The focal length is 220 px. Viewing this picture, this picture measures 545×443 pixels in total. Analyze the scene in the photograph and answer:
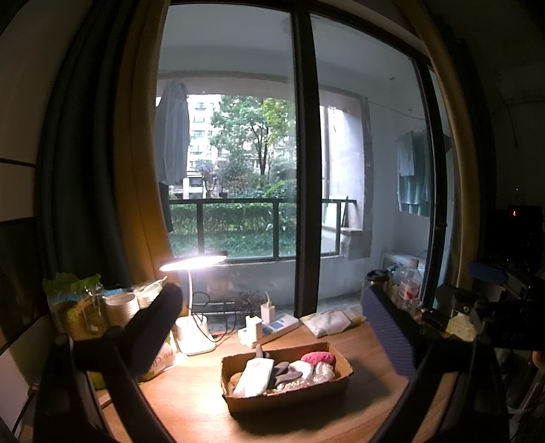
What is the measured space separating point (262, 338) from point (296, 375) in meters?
0.214

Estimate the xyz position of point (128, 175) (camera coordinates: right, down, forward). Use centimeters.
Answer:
(-33.9, -11.0, 43.1)

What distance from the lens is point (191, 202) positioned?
0.697 meters

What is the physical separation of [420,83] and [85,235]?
169.7cm

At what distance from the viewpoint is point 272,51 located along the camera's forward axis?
72.6 cm

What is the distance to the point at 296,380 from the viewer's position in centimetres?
34.7

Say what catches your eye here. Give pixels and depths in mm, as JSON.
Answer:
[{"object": "white pack", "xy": [255, 376], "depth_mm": 347}, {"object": "folded white cloth", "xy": [328, 321], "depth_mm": 616}, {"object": "cardboard box", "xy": [294, 395], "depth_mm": 314}, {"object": "lit desk lamp", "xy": [195, 332], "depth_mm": 519}, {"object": "pink roll", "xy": [319, 358], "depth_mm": 422}]

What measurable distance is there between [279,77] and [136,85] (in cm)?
55.9

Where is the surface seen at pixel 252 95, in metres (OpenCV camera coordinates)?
(-0.072, -0.466, 0.718)

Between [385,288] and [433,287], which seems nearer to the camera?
[385,288]

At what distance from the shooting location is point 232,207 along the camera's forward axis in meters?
0.739

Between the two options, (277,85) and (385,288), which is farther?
(277,85)

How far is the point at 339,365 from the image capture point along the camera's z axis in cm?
40.5

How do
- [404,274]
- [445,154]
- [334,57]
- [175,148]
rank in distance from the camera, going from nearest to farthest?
[404,274] < [175,148] < [334,57] < [445,154]

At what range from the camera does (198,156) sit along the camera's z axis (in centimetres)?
68.9

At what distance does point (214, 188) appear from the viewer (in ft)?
2.347

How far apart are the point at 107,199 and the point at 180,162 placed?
0.995ft

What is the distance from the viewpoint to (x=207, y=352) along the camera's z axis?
503 mm
